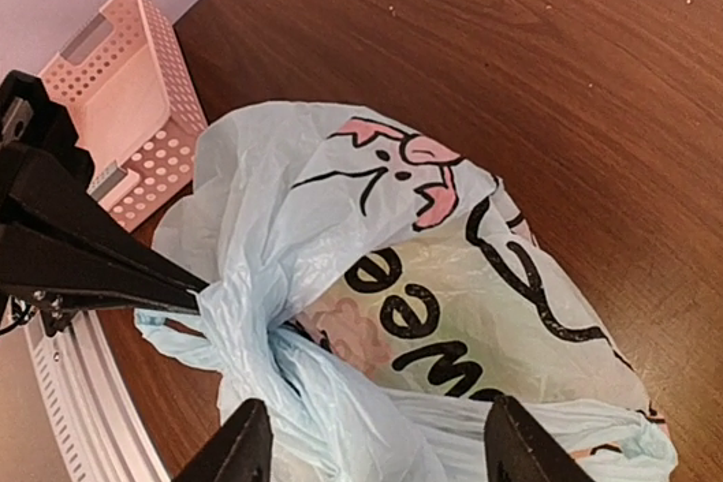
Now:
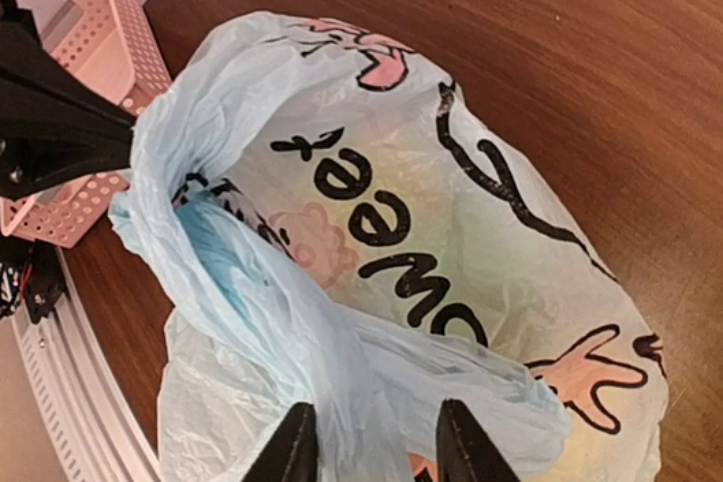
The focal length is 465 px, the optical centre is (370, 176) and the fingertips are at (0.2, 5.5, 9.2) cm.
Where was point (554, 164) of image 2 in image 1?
[577, 233]
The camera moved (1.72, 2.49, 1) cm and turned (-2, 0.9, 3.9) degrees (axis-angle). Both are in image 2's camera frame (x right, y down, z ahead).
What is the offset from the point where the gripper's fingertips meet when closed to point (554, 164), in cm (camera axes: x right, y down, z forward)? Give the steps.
Same point in image 1: (577, 233)
Lens distortion: too large to triangulate
Depth ~ 26.1 cm
Right of the camera ~ 10.9 cm
Down from the camera ~ -0.7 cm
Offset = (right, down, depth) - fingertips = (10.9, -0.7, 26.1) - (0.2, 5.5, 9.2) = (10.7, -6.2, 16.9) cm
Between the fingers? no
